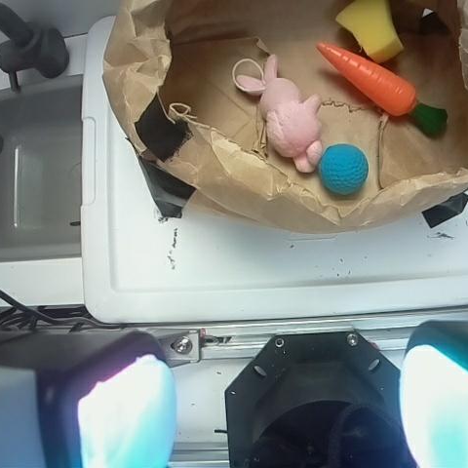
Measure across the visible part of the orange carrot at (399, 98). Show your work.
True span: about 12.3 cm
Edges: (327, 44), (440, 129)
Apparent span = sqrt((440 - 327)^2 + (129 - 44)^2) = 141 px
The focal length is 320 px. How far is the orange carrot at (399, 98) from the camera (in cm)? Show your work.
Depth = focal length * true span / apparent span = 320 * 12.3 / 141 = 27.9 cm
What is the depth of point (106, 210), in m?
0.291
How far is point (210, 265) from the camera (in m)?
0.288
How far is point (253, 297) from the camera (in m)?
0.283
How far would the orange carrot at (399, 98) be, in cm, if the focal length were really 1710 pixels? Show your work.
Depth = focal length * true span / apparent span = 1710 * 12.3 / 141 = 149.2 cm
